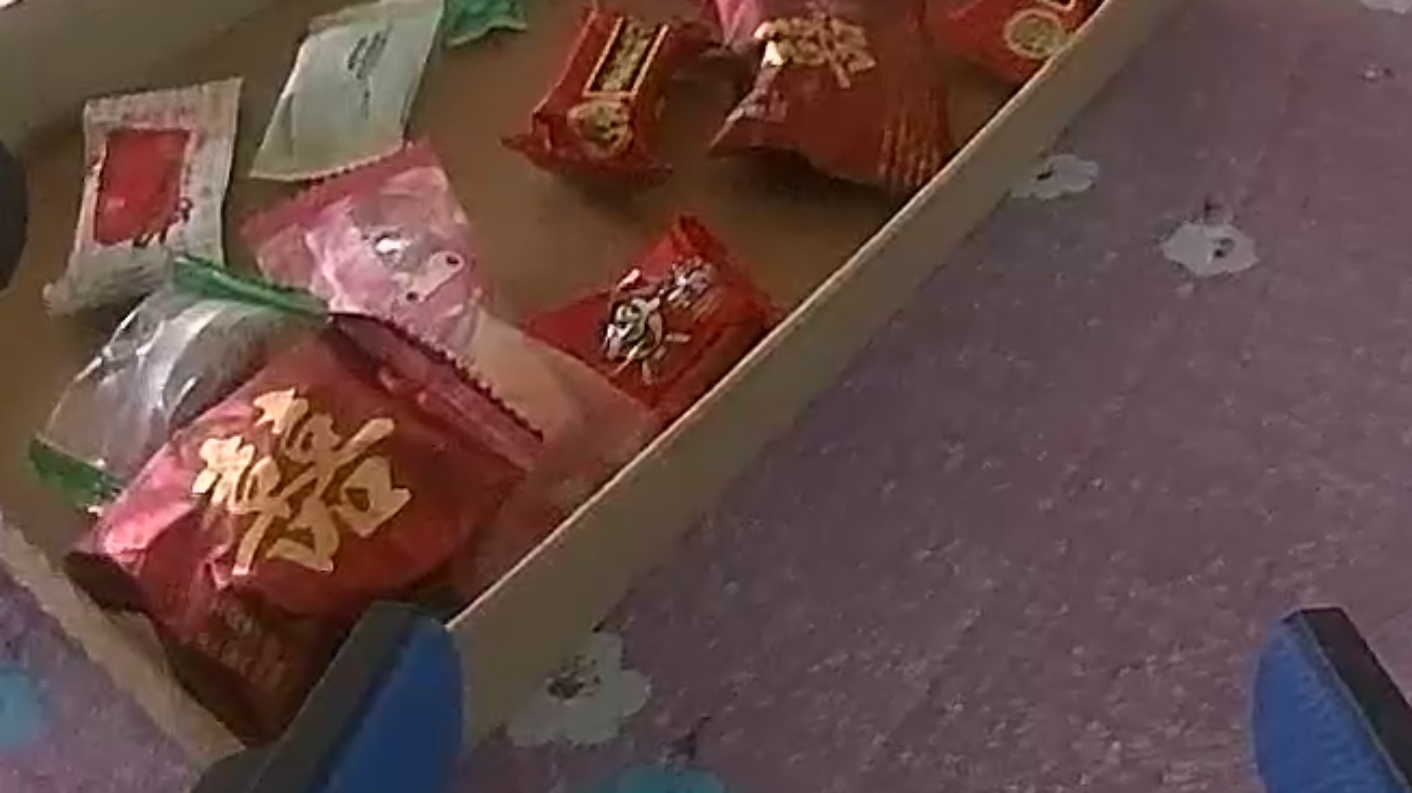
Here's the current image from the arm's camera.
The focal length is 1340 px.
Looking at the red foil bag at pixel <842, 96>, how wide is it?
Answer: around 4.1 cm
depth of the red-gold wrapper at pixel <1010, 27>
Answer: around 30.0 cm
